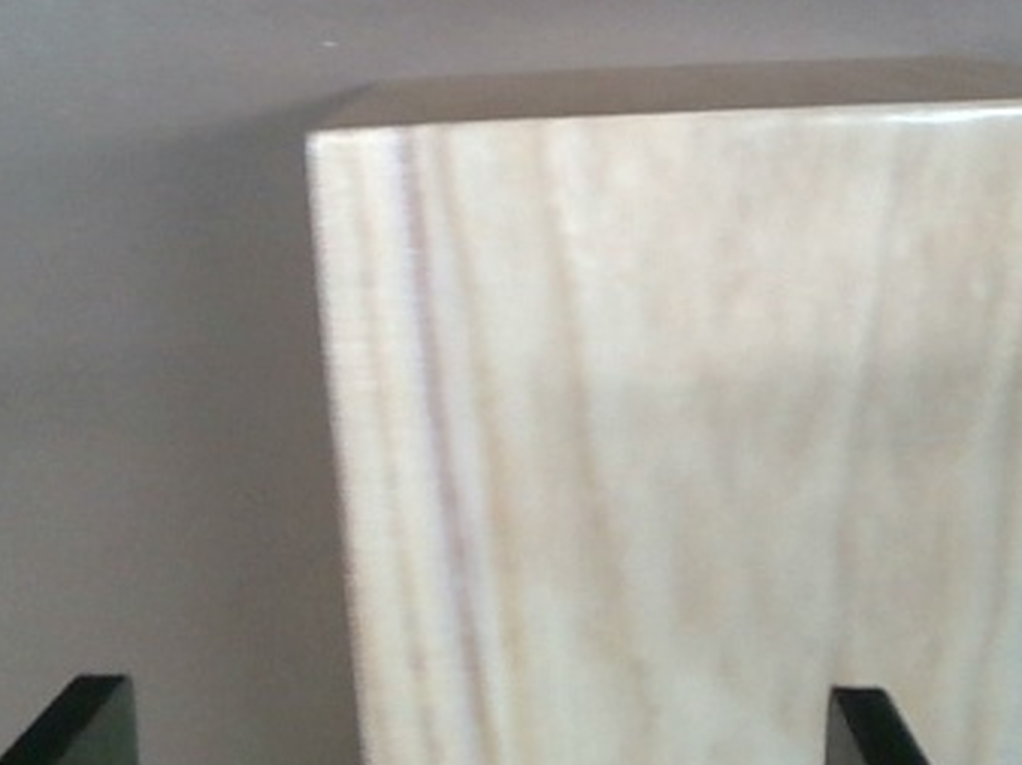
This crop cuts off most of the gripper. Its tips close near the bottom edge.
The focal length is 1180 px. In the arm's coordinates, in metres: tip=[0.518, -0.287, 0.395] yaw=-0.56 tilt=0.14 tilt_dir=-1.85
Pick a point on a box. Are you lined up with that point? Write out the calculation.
Box: at (745, 536)
Spot straight below the gripper: (497, 377)
Error right in the image ≈ 0.076 m
Error up in the image ≈ -0.055 m
Image right, in the arm's axes = (cos(yaw), sin(yaw)) = (cos(-0.56), sin(-0.56)) = (0.847, -0.531)
Image up, in the arm's axes = (-sin(yaw), cos(yaw)) = (0.531, 0.847)
Move = error right × image right + error up × image up = 0.076 × (0.847, -0.531) + (-0.055) × (0.531, 0.847) = (0.035, -0.087) m
Goal = tip + move = (0.518, -0.287) + (0.035, -0.087) = (0.553, -0.374) m
Distance to move = √(0.035² + (-0.087)²) = 0.094 m
Lined up (within 0.02 m)? 0.094 ≥ 0.02, so no
